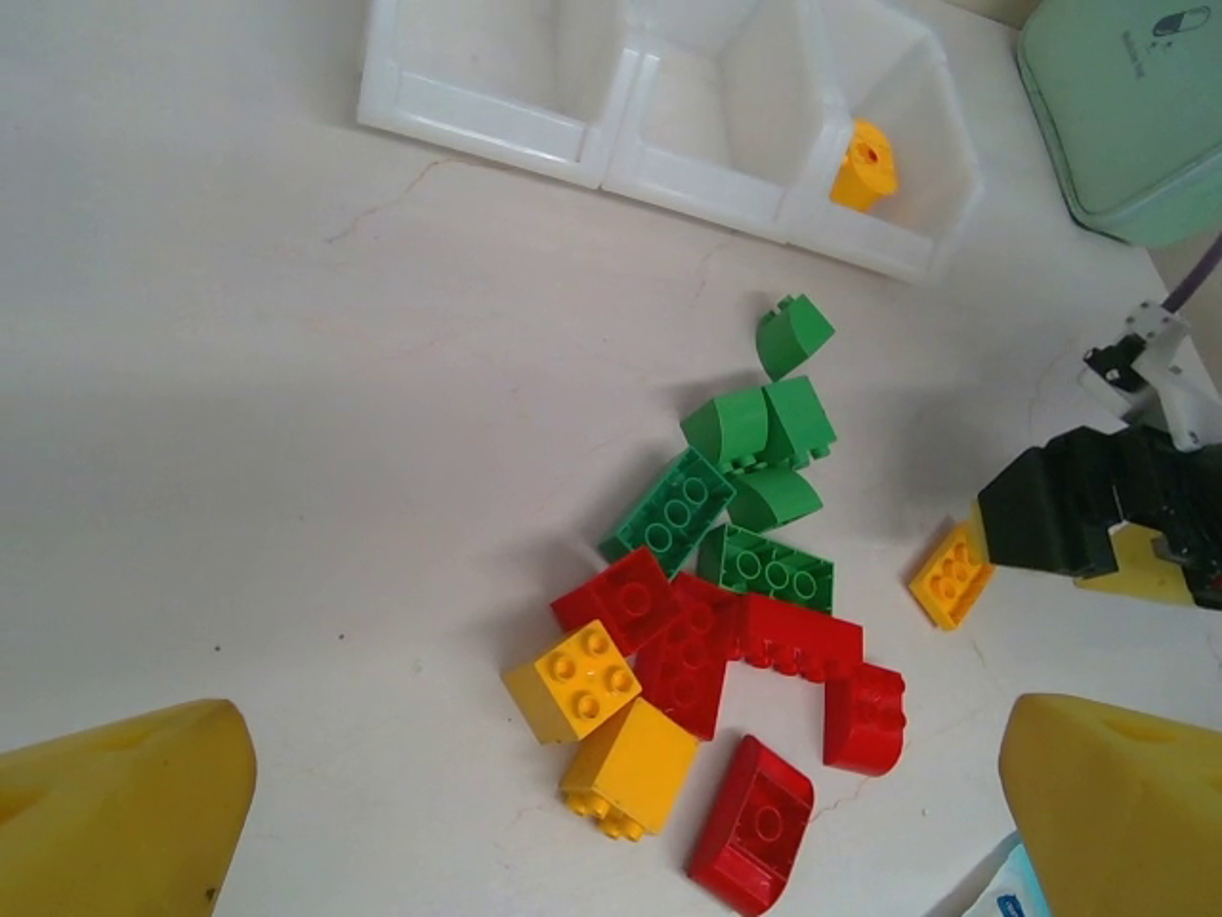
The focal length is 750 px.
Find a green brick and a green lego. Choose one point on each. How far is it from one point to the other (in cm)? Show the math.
Green brick: pixel (739, 562), depth ≈ 34.4 cm
Green lego: pixel (680, 507), depth ≈ 33.3 cm
Offset in the image plane ≈ 3.8 cm
Depth offset = 34.4 - 33.3 = 1.1 cm
Total distance = sqrt(offset in the image plane^2 + depth offset^2) = sqrt(3.8^2 + 1.1^2) = 4.0 cm
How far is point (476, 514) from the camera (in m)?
0.31
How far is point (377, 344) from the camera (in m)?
0.32
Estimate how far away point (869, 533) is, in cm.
41.1
